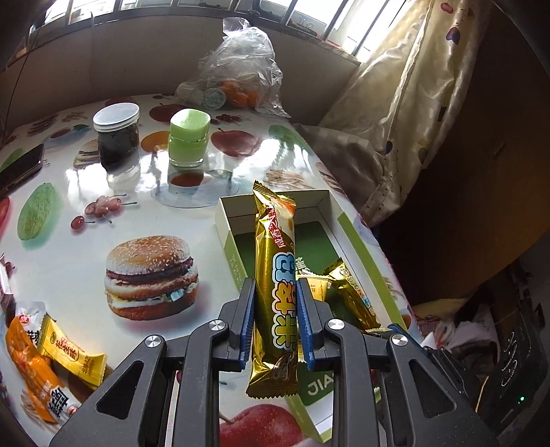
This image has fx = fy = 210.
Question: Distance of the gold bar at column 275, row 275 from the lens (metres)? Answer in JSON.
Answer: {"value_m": 0.111}

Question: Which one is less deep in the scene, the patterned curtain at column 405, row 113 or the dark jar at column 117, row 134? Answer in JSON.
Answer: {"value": "dark jar"}

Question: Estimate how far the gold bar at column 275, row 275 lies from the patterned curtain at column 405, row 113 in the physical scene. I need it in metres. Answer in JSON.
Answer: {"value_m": 0.615}

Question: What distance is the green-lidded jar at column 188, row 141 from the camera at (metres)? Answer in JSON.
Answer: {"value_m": 0.224}

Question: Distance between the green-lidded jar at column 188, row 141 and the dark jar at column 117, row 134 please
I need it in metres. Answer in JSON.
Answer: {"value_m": 0.107}

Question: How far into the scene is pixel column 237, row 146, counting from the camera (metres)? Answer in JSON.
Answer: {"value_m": 0.319}

